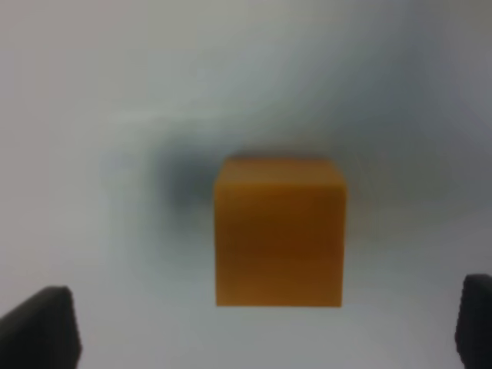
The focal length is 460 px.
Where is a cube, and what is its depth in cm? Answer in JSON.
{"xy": [279, 230], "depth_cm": 13.7}
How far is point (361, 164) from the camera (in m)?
0.167
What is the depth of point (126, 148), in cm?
17.2
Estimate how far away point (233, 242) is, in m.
0.138
